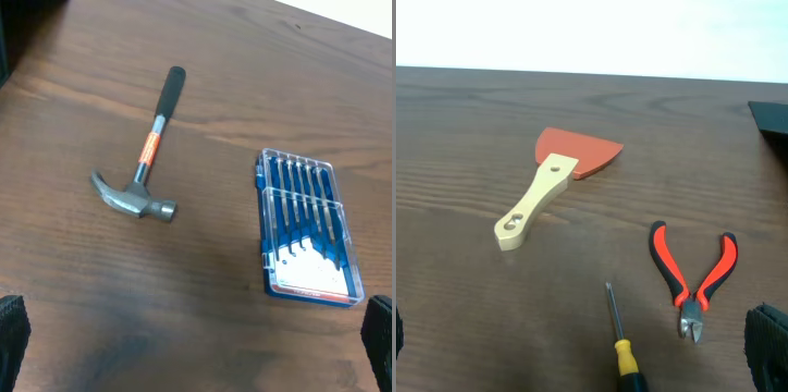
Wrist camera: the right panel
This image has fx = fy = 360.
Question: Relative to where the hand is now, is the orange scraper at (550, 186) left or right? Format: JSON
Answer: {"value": "left"}

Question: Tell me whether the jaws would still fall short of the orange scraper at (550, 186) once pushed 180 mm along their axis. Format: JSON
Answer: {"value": true}

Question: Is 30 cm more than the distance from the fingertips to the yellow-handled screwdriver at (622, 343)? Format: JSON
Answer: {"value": true}

